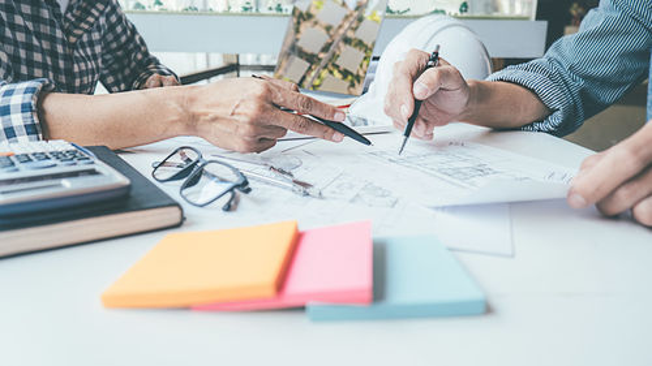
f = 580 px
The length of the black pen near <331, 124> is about 0.144m.
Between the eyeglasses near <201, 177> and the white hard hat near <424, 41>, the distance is 0.430m.
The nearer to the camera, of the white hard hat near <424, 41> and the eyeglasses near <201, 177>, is the eyeglasses.
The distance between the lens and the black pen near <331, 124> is 0.607m.
